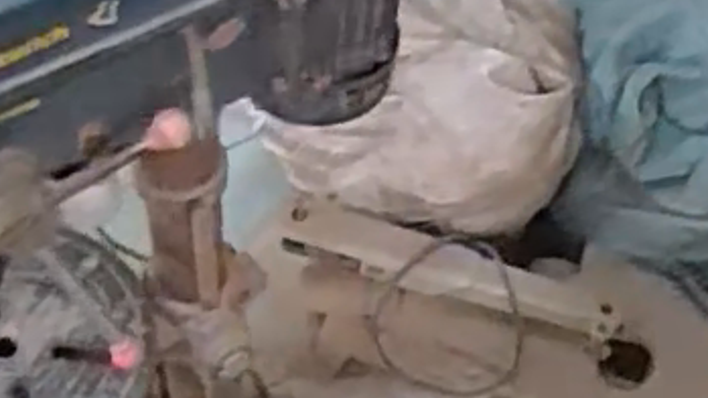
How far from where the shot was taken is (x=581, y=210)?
60.61 inches

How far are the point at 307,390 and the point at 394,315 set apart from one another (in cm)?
21.3

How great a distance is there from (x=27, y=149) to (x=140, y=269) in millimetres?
375

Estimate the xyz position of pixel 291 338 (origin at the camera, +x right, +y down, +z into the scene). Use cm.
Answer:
(-8.3, 18.4, 152.4)

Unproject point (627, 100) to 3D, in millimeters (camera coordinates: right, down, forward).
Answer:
(333, -119, 1441)

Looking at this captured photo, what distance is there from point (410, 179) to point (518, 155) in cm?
15.2

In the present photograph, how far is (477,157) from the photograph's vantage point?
1.361 m

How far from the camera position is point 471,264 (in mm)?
1387

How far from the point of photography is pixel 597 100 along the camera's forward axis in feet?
4.685

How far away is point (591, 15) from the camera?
154.5 cm

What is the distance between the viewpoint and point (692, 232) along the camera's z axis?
1.467 meters

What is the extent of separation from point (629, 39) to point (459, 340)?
42.5 cm

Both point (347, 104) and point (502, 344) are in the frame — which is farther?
point (502, 344)

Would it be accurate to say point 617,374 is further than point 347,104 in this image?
Yes

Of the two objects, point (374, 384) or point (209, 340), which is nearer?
point (209, 340)

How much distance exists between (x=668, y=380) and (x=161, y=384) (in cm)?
61.0

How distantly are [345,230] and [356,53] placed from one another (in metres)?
0.462

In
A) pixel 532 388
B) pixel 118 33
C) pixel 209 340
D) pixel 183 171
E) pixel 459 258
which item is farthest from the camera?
pixel 532 388

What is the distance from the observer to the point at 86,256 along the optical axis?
1118 millimetres

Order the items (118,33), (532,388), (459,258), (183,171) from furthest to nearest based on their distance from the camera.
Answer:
(532,388) → (459,258) → (183,171) → (118,33)

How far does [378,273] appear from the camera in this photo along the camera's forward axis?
4.558 ft

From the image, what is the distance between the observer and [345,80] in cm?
96.1

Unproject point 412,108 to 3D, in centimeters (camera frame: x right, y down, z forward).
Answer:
(7.2, -11.0, 143.5)
